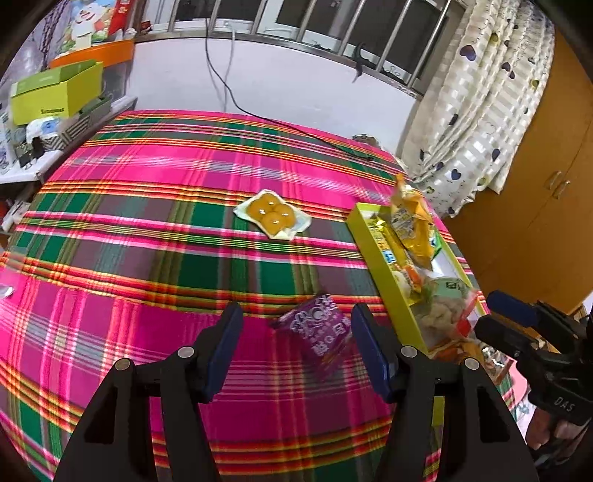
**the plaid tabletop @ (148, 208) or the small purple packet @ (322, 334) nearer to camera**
small purple packet

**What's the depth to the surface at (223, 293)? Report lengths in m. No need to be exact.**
0.19

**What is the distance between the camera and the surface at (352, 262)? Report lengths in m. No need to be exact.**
0.26

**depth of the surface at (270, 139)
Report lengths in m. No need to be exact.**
0.41

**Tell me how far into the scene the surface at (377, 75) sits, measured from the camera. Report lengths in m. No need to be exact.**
0.57

